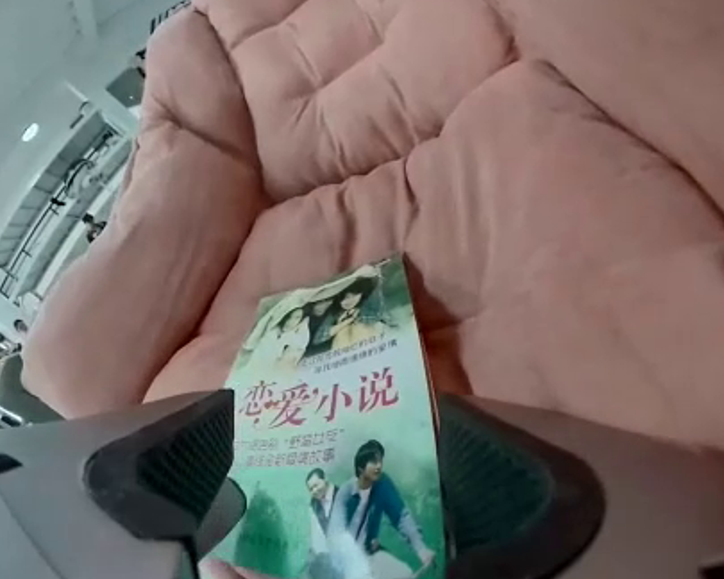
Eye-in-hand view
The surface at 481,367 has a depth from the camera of 16.2 cm.
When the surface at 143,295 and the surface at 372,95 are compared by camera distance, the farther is the surface at 372,95.
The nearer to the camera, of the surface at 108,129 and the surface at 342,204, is the surface at 342,204.
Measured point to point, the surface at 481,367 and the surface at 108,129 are 355.3 cm apart.
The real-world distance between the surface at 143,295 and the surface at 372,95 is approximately 32.8 cm.
